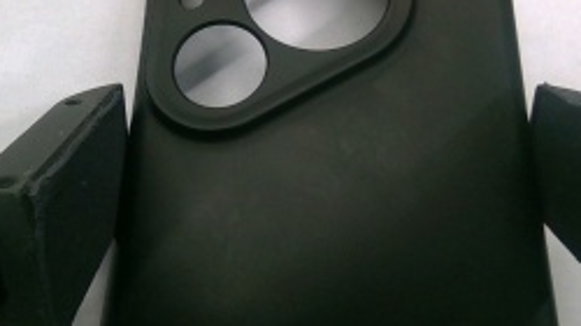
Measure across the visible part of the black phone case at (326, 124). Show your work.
Actual size ~ 6.8 cm
Endpoints: (132, 124), (525, 126)
Apparent size = sqrt((525 - 132)**2 + (126 - 124)**2) = 393 px
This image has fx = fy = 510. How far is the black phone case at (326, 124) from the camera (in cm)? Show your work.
Depth = focal length * actual size / apparent size = 510 * 6.8 / 393 = 8.8 cm
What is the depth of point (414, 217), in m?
0.082
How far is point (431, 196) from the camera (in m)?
0.083
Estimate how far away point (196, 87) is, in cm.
10.7
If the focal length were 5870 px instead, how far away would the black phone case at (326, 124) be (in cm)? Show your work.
Depth = focal length * actual size / apparent size = 5870 * 6.8 / 393 = 101.6 cm
